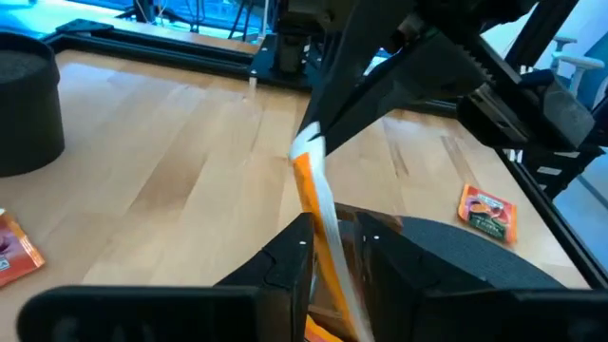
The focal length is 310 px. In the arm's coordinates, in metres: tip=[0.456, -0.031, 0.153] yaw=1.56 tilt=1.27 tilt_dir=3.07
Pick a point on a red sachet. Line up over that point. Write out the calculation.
Red sachet: pixel (22, 260)
Where the gripper would land: (335, 228)
Offset right in the image ≈ -0.202 m
Offset up in the image ≈ 0.067 m (as if seen from straight overhead; perspective puts the point's pixel below the landing spot)
Image right, in the arm's axes = (cos(yaw), sin(yaw)) = (cos(1.56), sin(1.56)) = (0.011, 1.000)
Image up, in the arm's axes = (-sin(yaw), cos(yaw)) = (-1.000, 0.011)
Move = offset right * image right + offset up * image up = -0.202 * (0.011, 1.000) + 0.067 * (-1.000, 0.011) = (-0.069, -0.201) m
Target = tip + move = (0.456, -0.031) + (-0.069, -0.201) = (0.387, -0.232) m
Distance to move = sqrt((-0.069)^2 + (-0.201)^2) = 0.213 m
Lined up before moving (within 0.02 m)? 0.213 >= 0.02, so no
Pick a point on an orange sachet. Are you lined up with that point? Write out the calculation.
Orange sachet: pixel (488, 213)
Where the gripper would land: (335, 228)
Offset right in the image ≈ 0.232 m
Offset up in the image ≈ 0.183 m
Image right, in the arm's axes = (cos(yaw), sin(yaw)) = (cos(1.56), sin(1.56)) = (0.011, 1.000)
Image up, in the arm's axes = (-sin(yaw), cos(yaw)) = (-1.000, 0.011)
Move = offset right * image right + offset up * image up = 0.232 * (0.011, 1.000) + 0.183 * (-1.000, 0.011) = (-0.180, 0.234) m
Target = tip + move = (0.456, -0.031) + (-0.180, 0.234) = (0.276, 0.203) m
Distance to move = sqrt((-0.180)^2 + 0.234^2) = 0.295 m
Lined up (within 0.02 m)? 0.295 >= 0.02, so no
